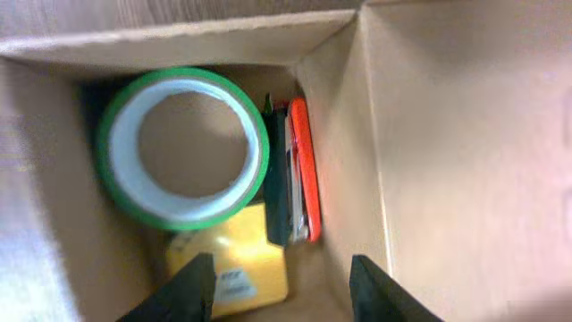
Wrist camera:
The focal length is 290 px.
quick check: the yellow packet at <228, 263> left or right of the tool tip
Answer: Left!
how far ahead of the gripper tips is the green tape roll along its axis
(in millimeters)
Answer: 119 millimetres along the approach axis.
For a straight-on approach to the container at <429, 134>, what lateral and vertical repositioning does the gripper need first, in millimeters?
Answer: I'd say 69 millimetres right and 26 millimetres up.
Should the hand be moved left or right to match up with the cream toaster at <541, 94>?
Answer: I don't see the cream toaster anywhere in the frame.
